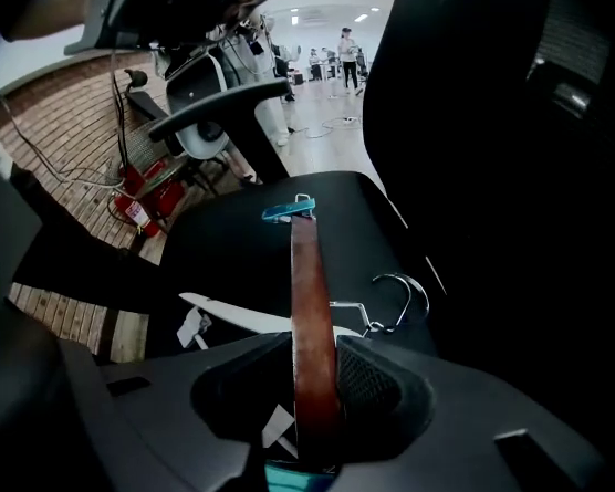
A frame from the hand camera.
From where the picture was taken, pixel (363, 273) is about 8.5 inches away.
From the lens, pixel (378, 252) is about 8.9 inches away.
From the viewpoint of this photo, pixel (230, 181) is 49.8 inches away.
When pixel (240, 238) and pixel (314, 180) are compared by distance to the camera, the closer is pixel (240, 238).
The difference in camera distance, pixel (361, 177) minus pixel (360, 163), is -33.8 inches.
